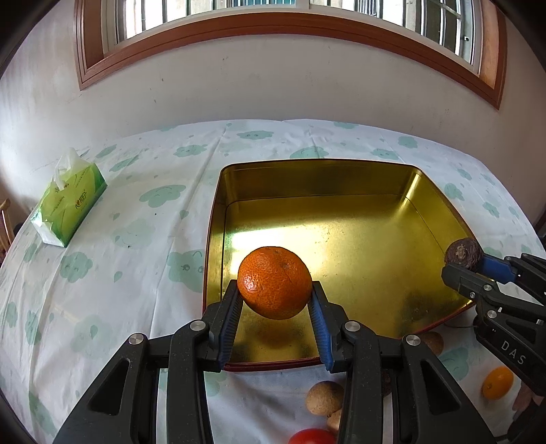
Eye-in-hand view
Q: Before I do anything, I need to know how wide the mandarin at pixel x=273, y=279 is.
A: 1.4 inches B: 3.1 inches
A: A
